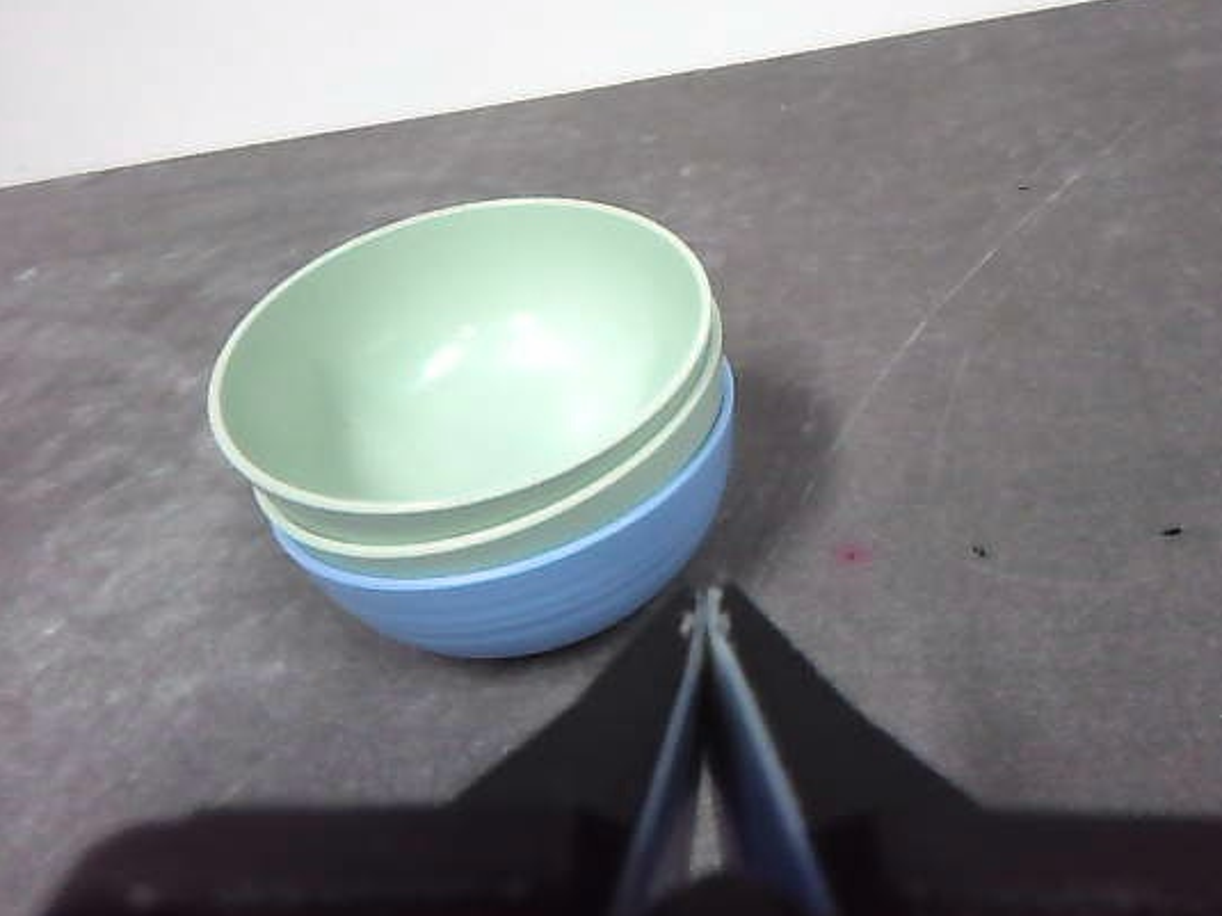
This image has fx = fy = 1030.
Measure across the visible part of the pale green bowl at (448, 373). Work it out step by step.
True span ≈ 13.0 cm
Edges: (222, 448), (707, 286)
Span in the image = √((707 - 222)² + (448 - 286)²) = 511 px
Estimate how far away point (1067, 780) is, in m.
0.236
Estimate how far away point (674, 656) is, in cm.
10.6
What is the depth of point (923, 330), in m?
0.404
